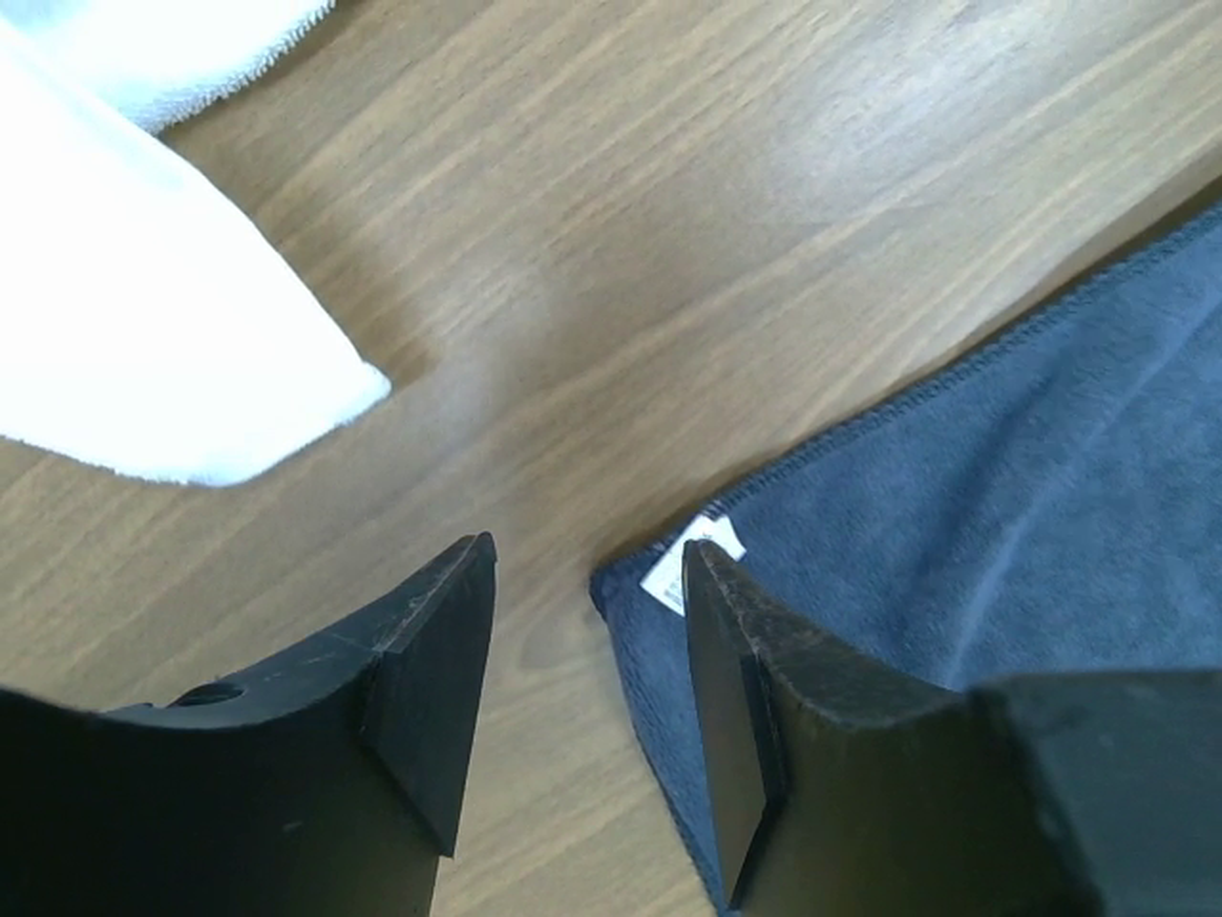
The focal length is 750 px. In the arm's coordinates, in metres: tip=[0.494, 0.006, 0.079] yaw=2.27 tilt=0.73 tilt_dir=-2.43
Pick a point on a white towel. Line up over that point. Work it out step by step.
White towel: pixel (167, 352)
Spot straight below the gripper: (596, 494)
Offset right in the picture ~ -0.092 m
Offset up in the picture ~ 0.040 m
Picture right, in the arm's axes = (cos(yaw), sin(yaw)) = (cos(2.27), sin(2.27)) = (-0.644, 0.765)
Picture up, in the arm's axes = (-sin(yaw), cos(yaw)) = (-0.765, -0.644)
Move = offset right * picture right + offset up * picture up = -0.092 * (-0.644, 0.765) + 0.040 * (-0.765, -0.644) = (0.029, -0.096) m
Target = tip + move = (0.494, 0.006) + (0.029, -0.096) = (0.523, -0.090) m
Distance to move = sqrt(0.029**2 + (-0.096)**2) = 0.100 m
Already lined up (within 0.02 m)? 0.100 >= 0.02, so no
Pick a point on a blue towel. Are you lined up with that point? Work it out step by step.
Blue towel: pixel (1016, 516)
Spot straight below the gripper: (596, 494)
Offset right in the picture ~ 0.113 m
Offset up in the picture ~ -0.005 m
Picture right, in the arm's axes = (cos(yaw), sin(yaw)) = (cos(2.27), sin(2.27)) = (-0.644, 0.765)
Picture up, in the arm's axes = (-sin(yaw), cos(yaw)) = (-0.765, -0.644)
Move = offset right * picture right + offset up * picture up = 0.113 * (-0.644, 0.765) + (-0.005) * (-0.765, -0.644) = (-0.069, 0.090) m
Target = tip + move = (0.494, 0.006) + (-0.069, 0.090) = (0.425, 0.096) m
Distance to move = sqrt((-0.069)**2 + 0.090**2) = 0.113 m
Lined up (within 0.02 m)? 0.113 >= 0.02, so no
